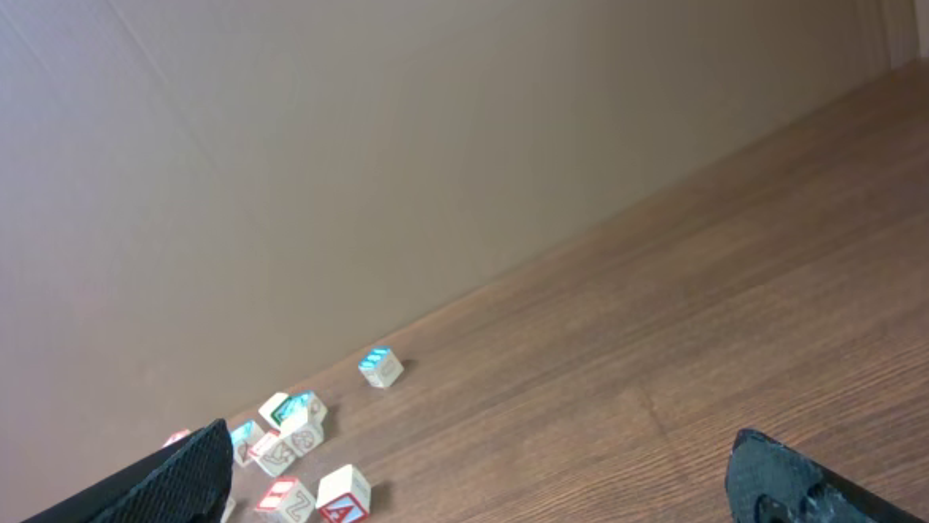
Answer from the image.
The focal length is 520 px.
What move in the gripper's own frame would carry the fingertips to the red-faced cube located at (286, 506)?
Go 15.7 cm to the left, 27.6 cm down and 22.0 cm forward.
